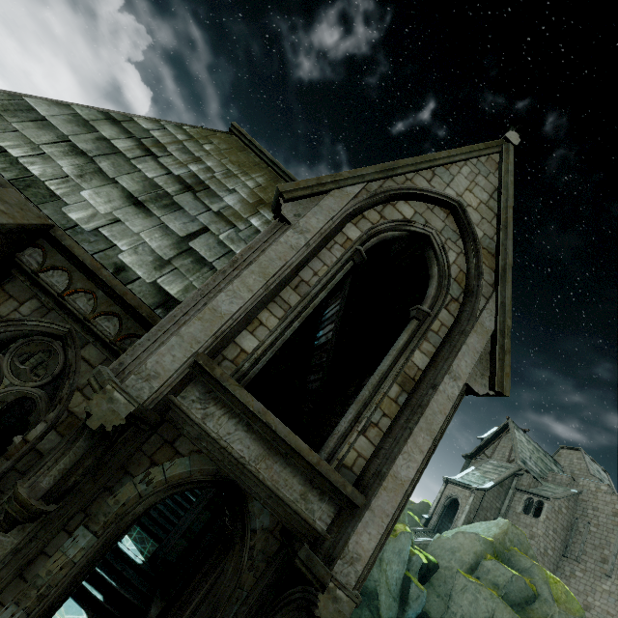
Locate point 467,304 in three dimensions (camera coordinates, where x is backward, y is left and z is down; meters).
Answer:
(-6.07, -3.12, -0.09)

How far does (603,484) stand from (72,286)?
138ft

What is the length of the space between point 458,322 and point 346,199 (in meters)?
3.17

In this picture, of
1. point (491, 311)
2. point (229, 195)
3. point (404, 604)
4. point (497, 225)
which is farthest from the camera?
point (404, 604)

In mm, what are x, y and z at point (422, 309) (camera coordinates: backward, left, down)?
(-5910, -2170, 9)

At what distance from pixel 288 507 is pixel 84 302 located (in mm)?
4484

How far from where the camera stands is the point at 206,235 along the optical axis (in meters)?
6.90

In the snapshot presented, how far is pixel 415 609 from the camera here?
58.8 ft

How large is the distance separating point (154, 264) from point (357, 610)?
67.0 feet

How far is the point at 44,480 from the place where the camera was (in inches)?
159

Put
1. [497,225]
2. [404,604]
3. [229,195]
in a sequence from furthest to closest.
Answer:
[404,604]
[229,195]
[497,225]

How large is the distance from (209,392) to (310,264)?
2680mm

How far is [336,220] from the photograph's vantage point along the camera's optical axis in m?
5.72

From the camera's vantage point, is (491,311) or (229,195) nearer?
(491,311)

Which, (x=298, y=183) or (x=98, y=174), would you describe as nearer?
(x=298, y=183)

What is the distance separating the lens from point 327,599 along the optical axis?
12.6 feet

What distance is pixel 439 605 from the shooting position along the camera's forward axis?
62.4 ft

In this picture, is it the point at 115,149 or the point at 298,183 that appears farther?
the point at 115,149

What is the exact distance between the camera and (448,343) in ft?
18.7

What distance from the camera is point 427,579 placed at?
20672 millimetres

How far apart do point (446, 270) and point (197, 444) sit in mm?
5491

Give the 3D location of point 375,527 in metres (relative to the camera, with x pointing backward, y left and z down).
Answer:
(-4.34, -0.93, 3.07)

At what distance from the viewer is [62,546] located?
441 cm
